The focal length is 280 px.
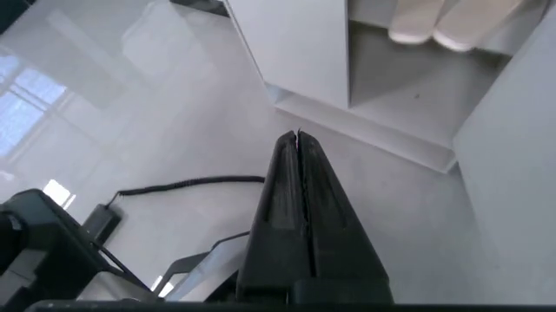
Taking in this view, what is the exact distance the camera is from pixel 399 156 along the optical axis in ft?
2.521

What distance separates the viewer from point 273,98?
0.915 metres

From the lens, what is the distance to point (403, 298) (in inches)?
25.94

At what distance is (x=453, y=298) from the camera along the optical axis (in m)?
0.624

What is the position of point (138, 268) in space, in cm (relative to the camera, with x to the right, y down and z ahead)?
(-42.9, 35.6, 87.9)

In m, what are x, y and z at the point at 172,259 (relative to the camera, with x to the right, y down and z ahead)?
(-0.312, 0.317, 0.850)

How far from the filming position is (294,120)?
908 mm

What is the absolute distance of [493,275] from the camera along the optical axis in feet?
1.994

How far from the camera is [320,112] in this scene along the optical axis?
0.879m

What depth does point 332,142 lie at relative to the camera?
842mm
